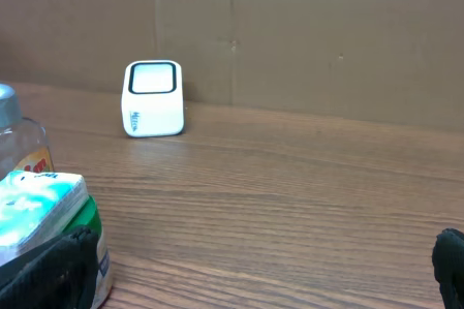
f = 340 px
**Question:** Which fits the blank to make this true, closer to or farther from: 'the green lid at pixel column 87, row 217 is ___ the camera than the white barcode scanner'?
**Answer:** closer to

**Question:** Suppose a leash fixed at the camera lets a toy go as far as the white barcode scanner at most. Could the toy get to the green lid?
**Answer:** yes

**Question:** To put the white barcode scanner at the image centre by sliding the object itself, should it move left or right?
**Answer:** right

